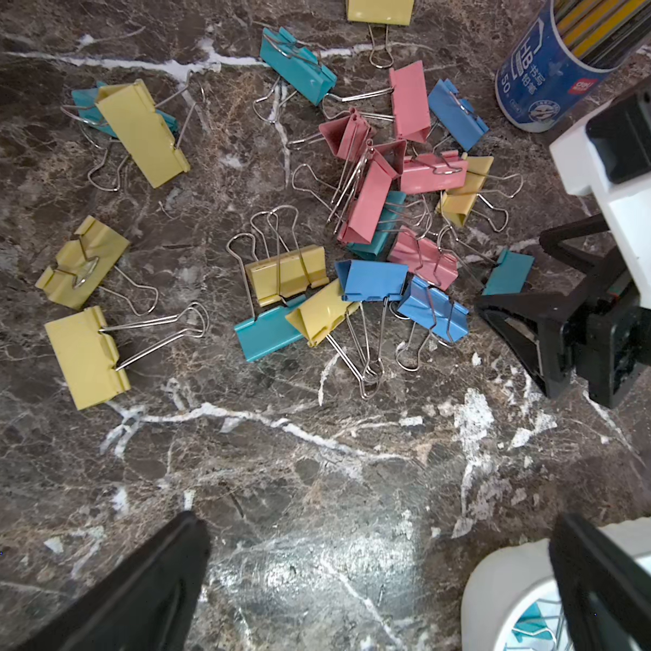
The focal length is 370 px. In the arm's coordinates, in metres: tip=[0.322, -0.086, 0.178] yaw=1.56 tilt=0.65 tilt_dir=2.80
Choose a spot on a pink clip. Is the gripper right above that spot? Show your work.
Pink clip: at (410, 104)
Where the gripper would land: (322, 436)
Gap right in the picture: about 0.060 m
Gap up in the picture: about 0.229 m
Picture right, in the arm's axes = (cos(yaw), sin(yaw)) = (cos(1.56), sin(1.56)) = (0.011, 1.000)
Picture up, in the arm's axes = (-sin(yaw), cos(yaw)) = (-1.000, 0.011)
Move = gap right * picture right + gap up * picture up = 0.060 * (0.011, 1.000) + 0.229 * (-1.000, 0.011) = (-0.228, 0.063) m
New position = tip + move = (0.322, -0.086) + (-0.228, 0.063) = (0.094, -0.023) m
Distance to move = sqrt((-0.228)^2 + 0.063^2) = 0.237 m
Lined up (within 0.02 m)? 0.237 >= 0.02, so no
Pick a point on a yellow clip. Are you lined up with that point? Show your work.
Yellow clip: at (125, 102)
Where the gripper would land: (322, 436)
Gap right in the picture: about -0.115 m
Gap up in the picture: about 0.179 m
Picture right, in the arm's axes = (cos(yaw), sin(yaw)) = (cos(1.56), sin(1.56)) = (0.011, 1.000)
Picture up, in the arm's axes = (-sin(yaw), cos(yaw)) = (-1.000, 0.011)
Move = gap right * picture right + gap up * picture up = -0.115 * (0.011, 1.000) + 0.179 * (-1.000, 0.011) = (-0.180, -0.113) m
New position = tip + move = (0.322, -0.086) + (-0.180, -0.113) = (0.142, -0.199) m
Distance to move = sqrt((-0.180)^2 + (-0.113)^2) = 0.213 m
Lined up (within 0.02 m)? 0.213 >= 0.02, so no
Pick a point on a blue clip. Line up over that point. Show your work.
Blue clip: at (453, 109)
Where the gripper would land: (322, 436)
Gap right in the picture: about 0.096 m
Gap up in the picture: about 0.231 m
Picture right, in the arm's axes = (cos(yaw), sin(yaw)) = (cos(1.56), sin(1.56)) = (0.011, 1.000)
Picture up, in the arm's axes = (-sin(yaw), cos(yaw)) = (-1.000, 0.011)
Move = gap right * picture right + gap up * picture up = 0.096 * (0.011, 1.000) + 0.231 * (-1.000, 0.011) = (-0.230, 0.099) m
New position = tip + move = (0.322, -0.086) + (-0.230, 0.099) = (0.092, 0.013) m
Distance to move = sqrt((-0.230)^2 + 0.099^2) = 0.250 m
Lined up already (within 0.02 m)? 0.250 >= 0.02, so no
